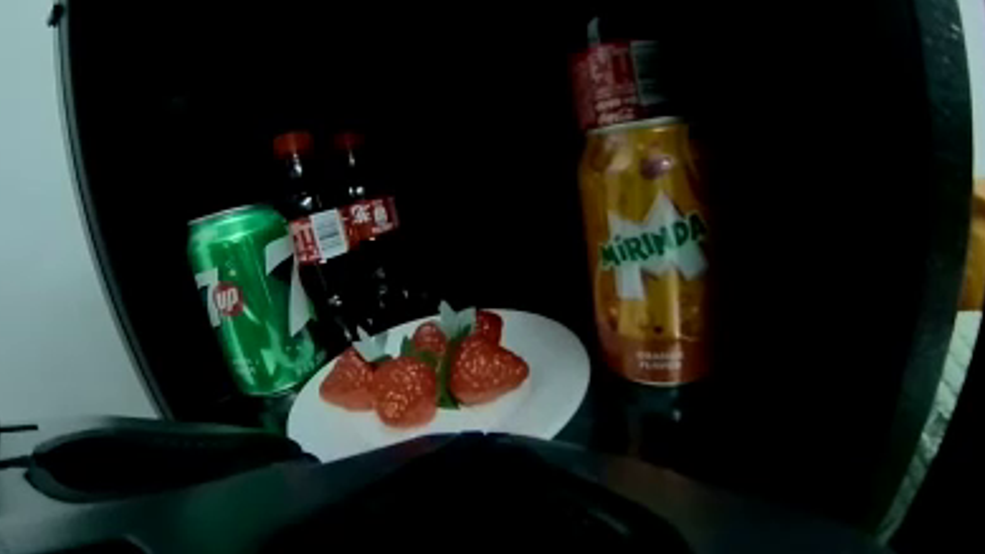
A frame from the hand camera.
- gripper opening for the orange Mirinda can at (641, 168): 4.6 centimeters.
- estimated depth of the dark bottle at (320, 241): 24.5 centimeters.
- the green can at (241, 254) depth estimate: 18.6 centimeters.
